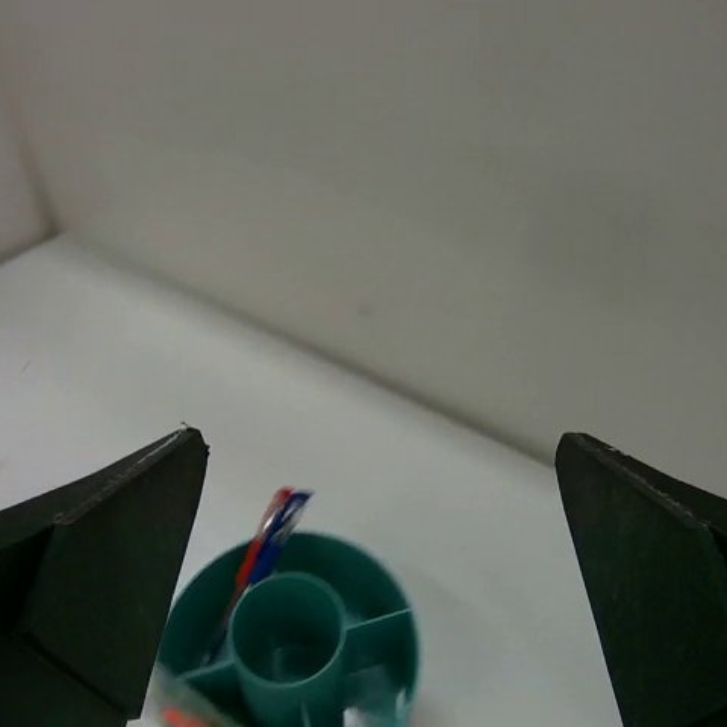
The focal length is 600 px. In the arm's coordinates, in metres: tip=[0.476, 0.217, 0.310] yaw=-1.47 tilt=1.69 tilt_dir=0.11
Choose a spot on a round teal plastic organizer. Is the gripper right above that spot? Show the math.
Round teal plastic organizer: pixel (336, 680)
Spot straight below the gripper: below the picture
Gap right in the picture ≈ -0.003 m
Gap up in the picture ≈ 0.025 m
Picture right, in the arm's axes = (cos(yaw), sin(yaw)) = (cos(-1.47), sin(-1.47)) = (0.101, -0.995)
Picture up, in the arm's axes = (-sin(yaw), cos(yaw)) = (0.995, 0.101)
Move = gap right × picture right + gap up × picture up = -0.003 × (0.101, -0.995) + 0.025 × (0.995, 0.101) = (0.025, 0.006) m
Goal = tip + move = (0.476, 0.217) + (0.025, 0.006) = (0.501, 0.223) m
Length of the move = √(0.025² + 0.006²) = 0.026 m
Lined up (within 0.02 m)? 0.026 ≥ 0.02, so no
